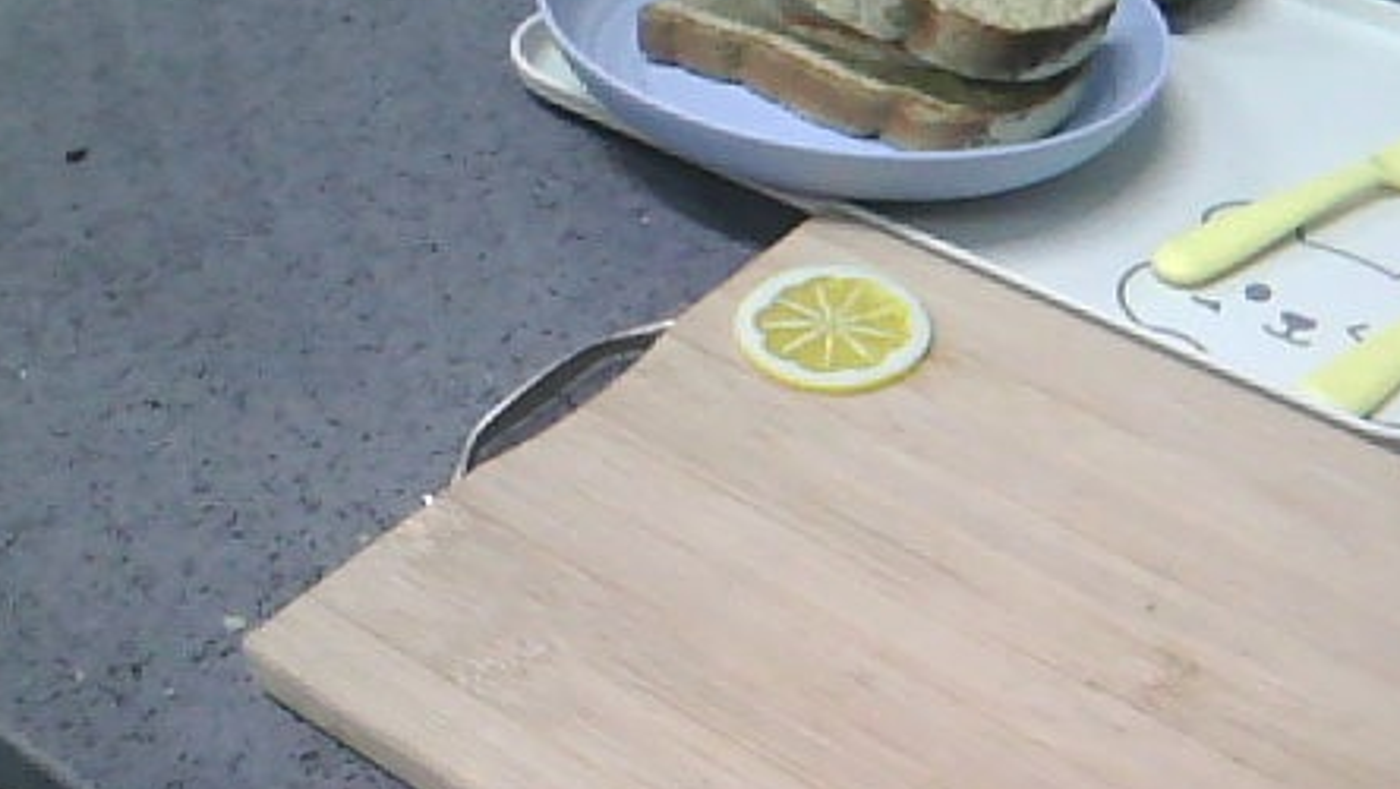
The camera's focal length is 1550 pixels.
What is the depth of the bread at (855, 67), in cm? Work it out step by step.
Physical span ≈ 15.3 cm
Edges: (644, 8), (1057, 124)
Span in the image = √((1057 - 644)² + (124 - 8)²) = 429 px
Distance = focal length · physical span / span in the image = 1550 · 15.3 / 429 = 55.3 cm
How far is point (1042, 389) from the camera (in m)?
0.452
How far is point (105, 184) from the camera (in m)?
0.516
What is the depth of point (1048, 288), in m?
0.488
